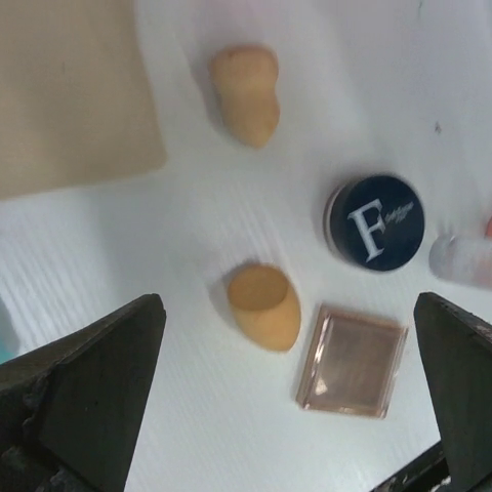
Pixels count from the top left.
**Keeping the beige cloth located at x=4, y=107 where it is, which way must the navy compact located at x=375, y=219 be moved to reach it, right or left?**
Left

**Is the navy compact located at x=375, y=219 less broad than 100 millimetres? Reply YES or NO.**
YES

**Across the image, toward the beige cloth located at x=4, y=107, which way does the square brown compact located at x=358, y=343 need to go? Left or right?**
Left

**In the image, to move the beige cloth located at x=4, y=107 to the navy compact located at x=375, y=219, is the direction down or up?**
Down

